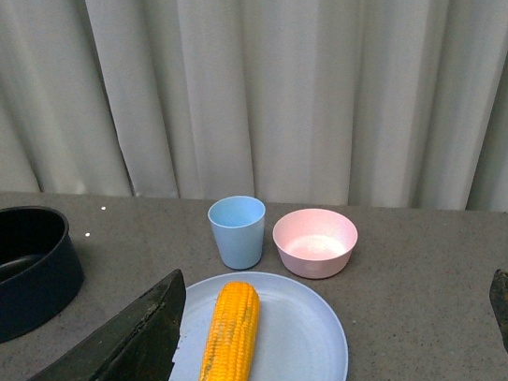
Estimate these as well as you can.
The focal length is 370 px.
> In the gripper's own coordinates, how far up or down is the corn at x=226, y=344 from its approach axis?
The gripper's vertical error to the corn at x=226, y=344, expressed in its own frame, is 24.0 centimeters down.
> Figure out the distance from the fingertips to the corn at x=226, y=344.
The corn at x=226, y=344 sits 30.2 centimeters from the gripper's fingertips.
